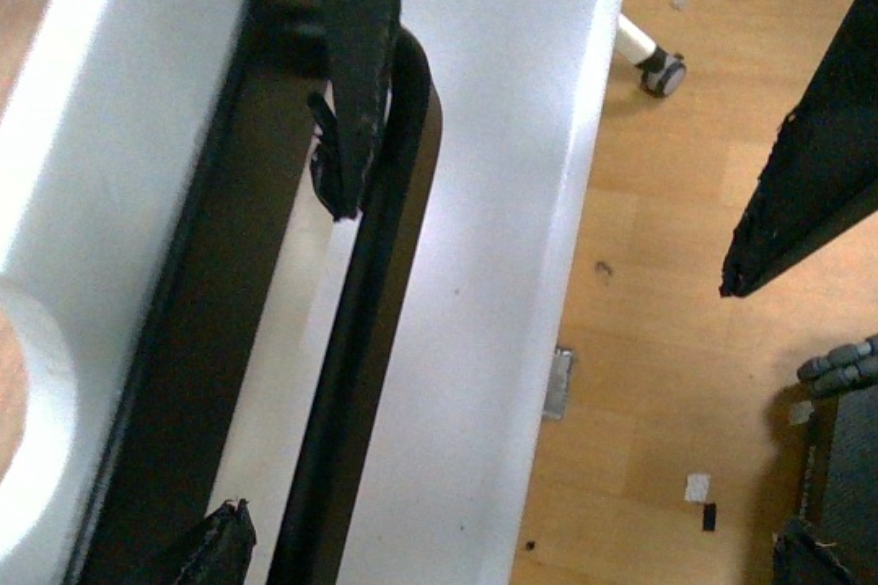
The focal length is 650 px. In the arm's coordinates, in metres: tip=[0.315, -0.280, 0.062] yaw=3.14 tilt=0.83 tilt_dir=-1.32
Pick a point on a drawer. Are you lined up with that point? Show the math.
Drawer: at (35, 284)
Where the gripper would land, going straight down: (599, 555)
Error right in the image ≈ -0.046 m
Error up in the image ≈ 0.022 m
Image right, in the arm's axes = (cos(yaw), sin(yaw)) = (cos(3.14), sin(3.14)) = (-1.000, 0.002)
Image up, in the arm's axes = (-sin(yaw), cos(yaw)) = (-0.002, -1.000)
Move = error right × image right + error up × image up = -0.046 × (-1.000, 0.002) + 0.022 × (-0.002, -1.000) = (0.046, -0.022) m
Target = tip + move = (0.315, -0.280) + (0.046, -0.022) = (0.361, -0.302) m
Length of the move = √(0.046² + (-0.022)²) = 0.051 m
Lined up (within 0.02 m)? 0.051 ≥ 0.02, so no
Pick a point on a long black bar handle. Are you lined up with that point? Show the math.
Long black bar handle: at (347, 398)
Where the gripper would land, going straight down: (599, 555)
Error right in the image ≈ -0.021 m
Error up in the image ≈ 0.016 m
Image right, in the arm's axes = (cos(yaw), sin(yaw)) = (cos(3.14), sin(3.14)) = (-1.000, 0.002)
Image up, in the arm's axes = (-sin(yaw), cos(yaw)) = (-0.002, -1.000)
Move = error right × image right + error up × image up = -0.021 × (-1.000, 0.002) + 0.016 × (-0.002, -1.000) = (0.021, -0.016) m
Target = tip + move = (0.315, -0.280) + (0.021, -0.016) = (0.336, -0.296) m
Length of the move = √(0.021² + (-0.016)²) = 0.026 m
Lined up (within 0.02 m)? 0.026 ≥ 0.02, so no
